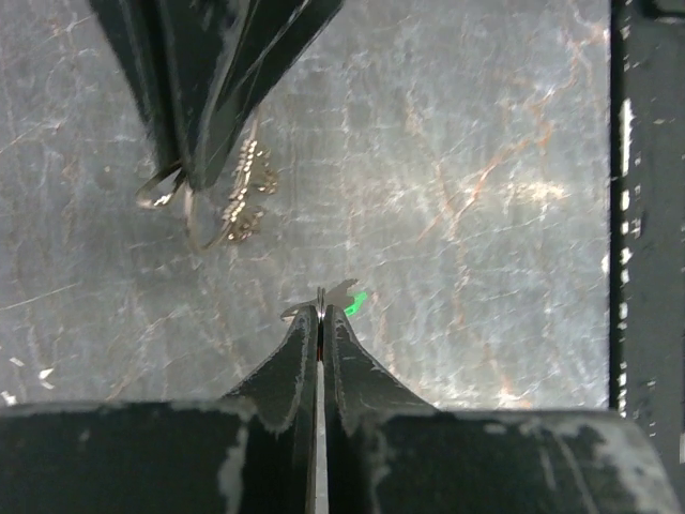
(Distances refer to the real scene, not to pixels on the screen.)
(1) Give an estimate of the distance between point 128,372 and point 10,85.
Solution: Straight line: 179 millimeters.
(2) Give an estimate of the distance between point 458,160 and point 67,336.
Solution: Straight line: 249 millimeters.
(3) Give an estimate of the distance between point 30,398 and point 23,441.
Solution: Straight line: 280 millimeters.
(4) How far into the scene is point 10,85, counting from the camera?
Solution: 259 millimeters or so.
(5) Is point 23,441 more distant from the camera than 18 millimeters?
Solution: yes
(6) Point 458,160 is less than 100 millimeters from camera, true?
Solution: no
